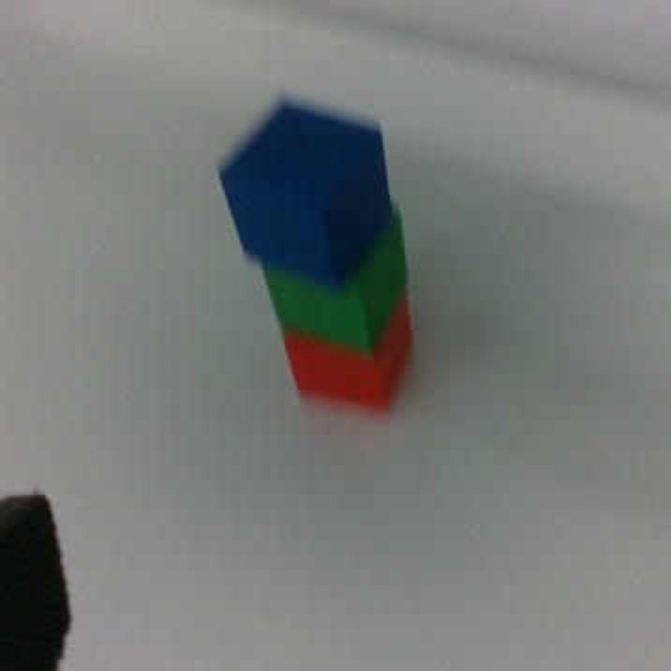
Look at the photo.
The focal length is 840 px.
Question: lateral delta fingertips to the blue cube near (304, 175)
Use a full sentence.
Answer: In the left-right direction, the blue cube near (304, 175) is displaced from the claw by 0.029 m to the left.

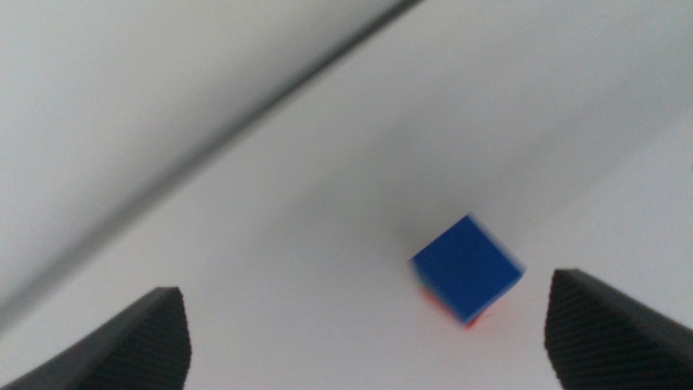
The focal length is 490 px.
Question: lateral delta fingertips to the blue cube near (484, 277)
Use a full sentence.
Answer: In the left-right direction, the blue cube near (484, 277) is displaced from the claw by 0.081 m to the right.

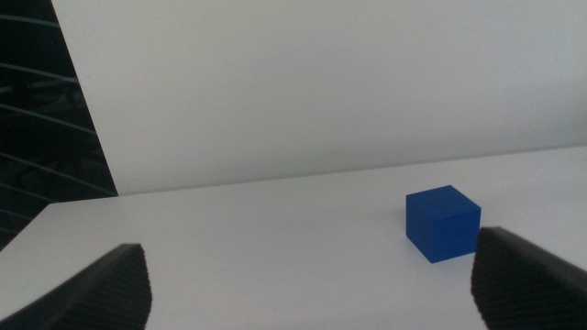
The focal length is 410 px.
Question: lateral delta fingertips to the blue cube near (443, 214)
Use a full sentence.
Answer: In the left-right direction, the blue cube near (443, 214) is displaced from the claw by 0.136 m to the right.

